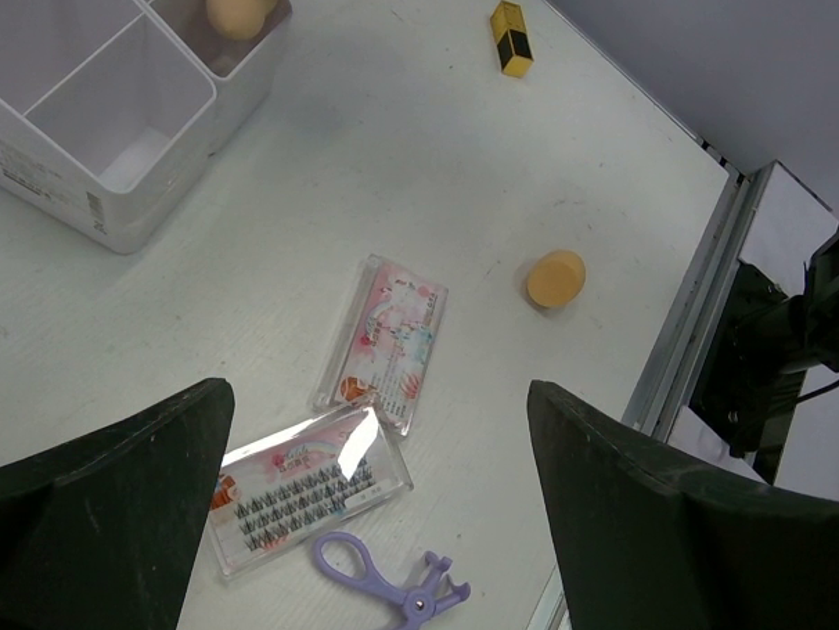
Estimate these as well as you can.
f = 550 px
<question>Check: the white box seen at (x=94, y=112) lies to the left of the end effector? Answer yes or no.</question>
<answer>Yes.</answer>
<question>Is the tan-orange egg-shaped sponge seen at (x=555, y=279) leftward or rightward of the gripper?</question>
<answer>Looks like right.</answer>
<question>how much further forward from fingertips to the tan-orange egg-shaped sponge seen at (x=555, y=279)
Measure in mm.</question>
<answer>Looks like 215 millimetres.</answer>
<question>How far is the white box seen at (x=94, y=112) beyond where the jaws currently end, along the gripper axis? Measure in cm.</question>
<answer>Around 19.7 centimetres forward.</answer>
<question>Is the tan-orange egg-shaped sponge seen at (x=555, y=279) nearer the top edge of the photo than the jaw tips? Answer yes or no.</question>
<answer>Yes.</answer>
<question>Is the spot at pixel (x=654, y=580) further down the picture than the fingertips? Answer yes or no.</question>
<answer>Yes.</answer>
